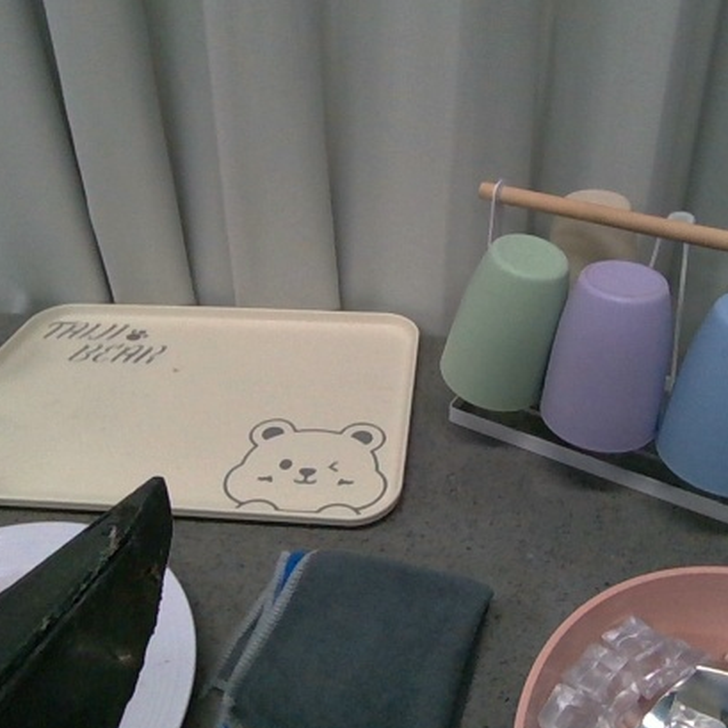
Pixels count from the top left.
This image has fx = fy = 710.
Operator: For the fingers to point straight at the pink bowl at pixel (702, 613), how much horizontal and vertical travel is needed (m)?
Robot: Right: 0.131 meters, down: 0.193 meters.
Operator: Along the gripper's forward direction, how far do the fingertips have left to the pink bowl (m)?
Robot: About 0.133 meters.
